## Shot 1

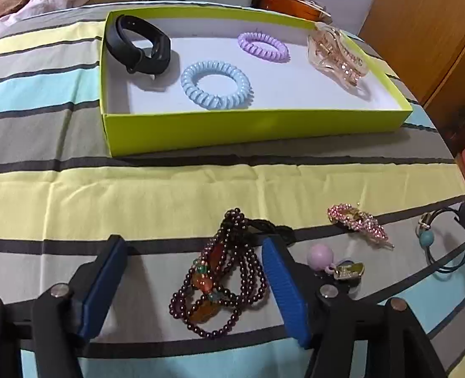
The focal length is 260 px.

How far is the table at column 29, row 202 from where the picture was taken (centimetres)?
11.1 cm.

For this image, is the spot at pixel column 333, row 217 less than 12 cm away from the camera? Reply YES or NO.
NO.

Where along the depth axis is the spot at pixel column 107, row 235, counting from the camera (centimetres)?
11.8 cm.

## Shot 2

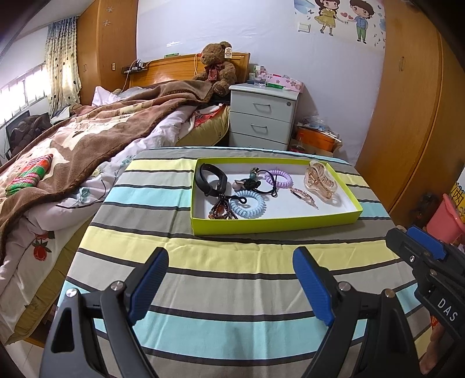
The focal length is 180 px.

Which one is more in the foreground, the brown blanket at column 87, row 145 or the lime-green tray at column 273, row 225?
The lime-green tray.

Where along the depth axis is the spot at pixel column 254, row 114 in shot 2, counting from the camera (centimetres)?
97.1 cm.

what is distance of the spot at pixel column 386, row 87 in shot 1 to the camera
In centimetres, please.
23.3 cm.

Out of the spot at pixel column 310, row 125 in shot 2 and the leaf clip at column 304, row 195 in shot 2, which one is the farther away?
The spot at pixel column 310, row 125 in shot 2.

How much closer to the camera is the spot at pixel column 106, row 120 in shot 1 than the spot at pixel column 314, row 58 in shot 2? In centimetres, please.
81.0 cm.

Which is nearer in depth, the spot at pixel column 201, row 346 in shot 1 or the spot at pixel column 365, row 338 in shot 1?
The spot at pixel column 365, row 338 in shot 1.

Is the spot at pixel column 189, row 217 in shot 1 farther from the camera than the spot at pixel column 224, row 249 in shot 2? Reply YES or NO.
NO.

